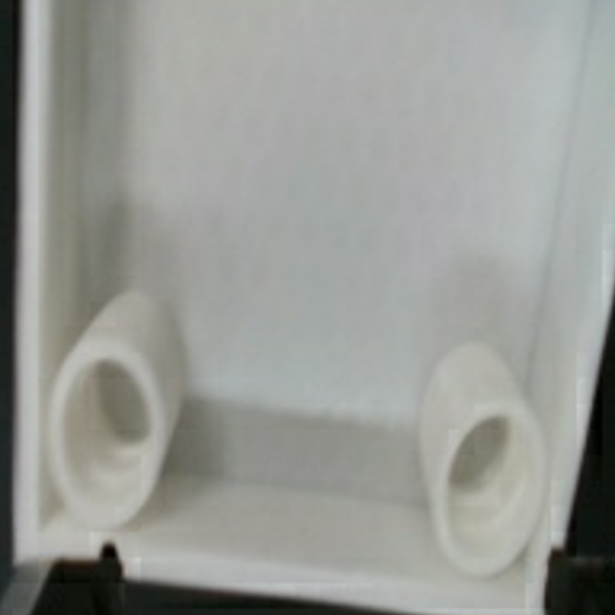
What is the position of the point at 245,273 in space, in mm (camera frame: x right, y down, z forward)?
(-23, -7, 183)

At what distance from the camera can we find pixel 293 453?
19.7 centimetres

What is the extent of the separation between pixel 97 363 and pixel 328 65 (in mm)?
101

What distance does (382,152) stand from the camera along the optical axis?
17.7 cm

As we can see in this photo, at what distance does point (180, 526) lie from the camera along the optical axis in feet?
0.62

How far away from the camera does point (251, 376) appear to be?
19.0 centimetres

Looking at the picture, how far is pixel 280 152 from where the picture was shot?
6.93 inches

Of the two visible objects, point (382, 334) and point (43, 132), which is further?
point (382, 334)

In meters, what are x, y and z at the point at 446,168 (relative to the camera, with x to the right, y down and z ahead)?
(0.049, -0.028, 0.179)

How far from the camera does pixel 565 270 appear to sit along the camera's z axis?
18.4cm

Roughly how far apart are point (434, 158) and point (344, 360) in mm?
52

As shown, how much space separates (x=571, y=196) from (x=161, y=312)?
148mm

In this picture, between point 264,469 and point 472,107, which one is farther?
point 264,469

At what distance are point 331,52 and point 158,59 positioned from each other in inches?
2.27

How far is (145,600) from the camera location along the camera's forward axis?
0.20 metres

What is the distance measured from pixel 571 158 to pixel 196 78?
0.429ft

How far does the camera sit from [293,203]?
0.18 m

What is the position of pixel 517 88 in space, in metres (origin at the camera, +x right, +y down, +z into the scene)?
(0.072, -0.042, 0.175)

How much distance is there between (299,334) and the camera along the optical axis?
0.19 metres

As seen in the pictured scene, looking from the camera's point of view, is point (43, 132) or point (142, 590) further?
point (142, 590)

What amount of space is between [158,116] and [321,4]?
59 mm
